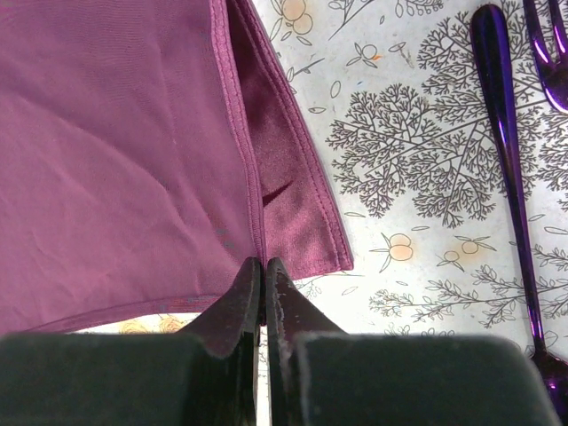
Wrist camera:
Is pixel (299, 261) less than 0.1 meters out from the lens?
No.
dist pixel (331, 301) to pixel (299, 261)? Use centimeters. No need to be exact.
Best guess: 3 centimeters.
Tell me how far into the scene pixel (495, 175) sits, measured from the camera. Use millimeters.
Close to 161 millimeters.
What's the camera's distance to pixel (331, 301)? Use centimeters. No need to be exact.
About 22 centimeters from the camera.
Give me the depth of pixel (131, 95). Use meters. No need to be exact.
0.20 meters from the camera.
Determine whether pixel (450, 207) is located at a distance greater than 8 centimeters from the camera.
Yes.
